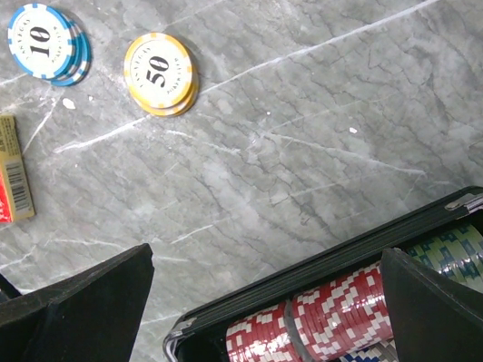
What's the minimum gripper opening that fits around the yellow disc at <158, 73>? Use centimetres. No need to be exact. Approx. 4 cm
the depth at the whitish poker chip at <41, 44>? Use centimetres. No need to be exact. Approx. 22 cm
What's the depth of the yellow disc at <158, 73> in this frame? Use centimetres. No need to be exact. Approx. 22 cm
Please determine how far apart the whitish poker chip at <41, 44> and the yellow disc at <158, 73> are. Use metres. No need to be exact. Approx. 0.07 m
